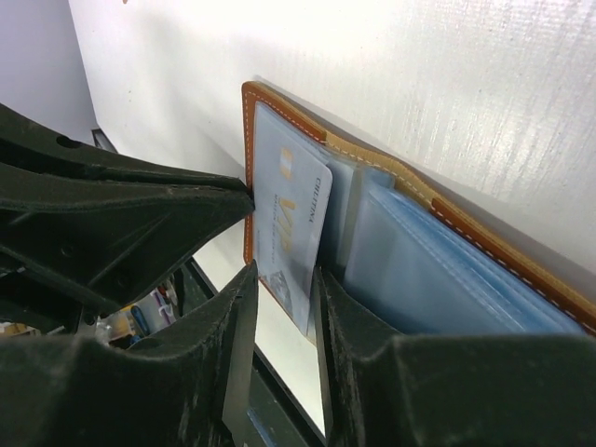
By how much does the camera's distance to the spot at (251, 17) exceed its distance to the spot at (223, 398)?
About 63 millimeters
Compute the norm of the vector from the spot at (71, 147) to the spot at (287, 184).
About 97 millimeters
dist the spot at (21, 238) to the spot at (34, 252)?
About 7 millimeters
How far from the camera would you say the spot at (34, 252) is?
About 140 millimeters
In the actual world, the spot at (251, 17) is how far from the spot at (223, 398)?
About 136 millimeters
